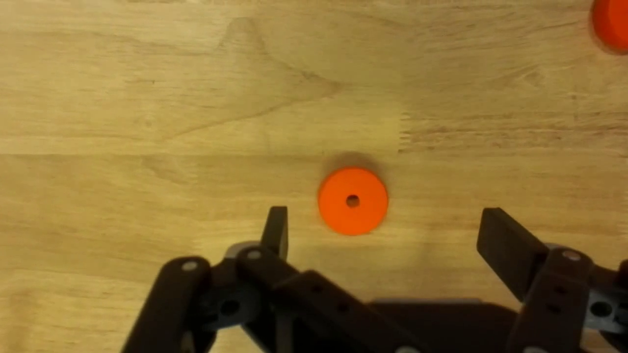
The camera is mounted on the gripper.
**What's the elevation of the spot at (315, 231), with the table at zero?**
It's 0 millimeters up.

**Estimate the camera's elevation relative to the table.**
It's 194 millimeters up.

